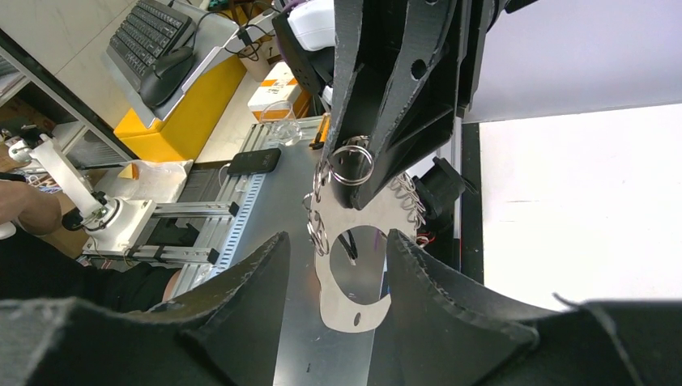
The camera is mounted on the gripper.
Looking at pixel x=321, y=23 and pixel x=229, y=116, what sits nearer the lens is pixel x=321, y=23.
Comparing pixel x=168, y=77 with pixel x=258, y=231, the nearer to the camera is pixel x=168, y=77.
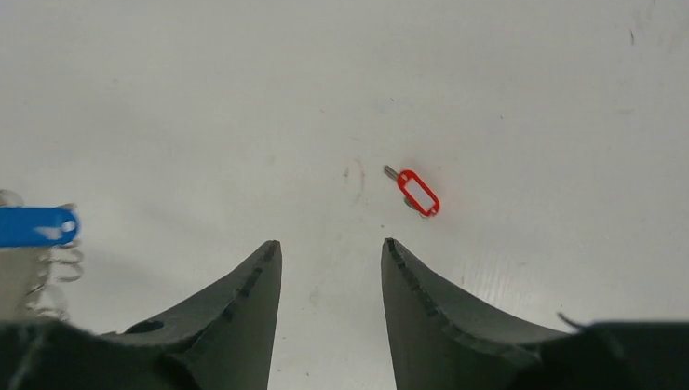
Comparing pixel x=305, y=203 with pixel x=142, y=332, the nearer to the camera is pixel x=142, y=332.
